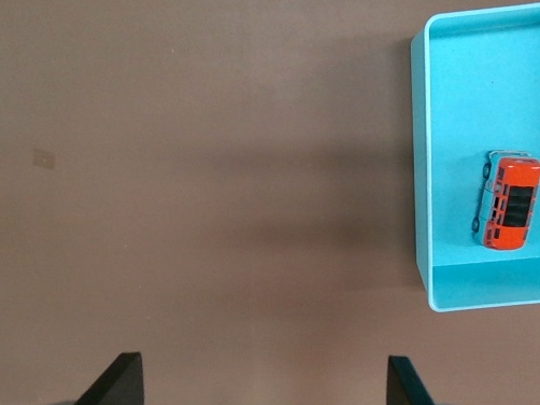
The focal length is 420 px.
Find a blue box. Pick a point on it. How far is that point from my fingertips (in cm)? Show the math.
Where the fingertips would meet: at (268, 366), depth: about 16.4 cm
Blue box: at (536, 79), depth: about 49.6 cm
Ahead = object depth - fingertip depth = 49.6 - 16.4 = 33.2 cm
Right of the fingertips: about 29.9 cm
Down from the fingertips: about -22.3 cm
Total distance = sqrt(ahead^2 + right^2 + down^2) = sqrt(33.2^2 + 29.9^2 + (-22.3)^2) = 49.9 cm
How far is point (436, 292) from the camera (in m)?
0.504
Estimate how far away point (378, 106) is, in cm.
51.8
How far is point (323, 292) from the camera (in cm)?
59.7
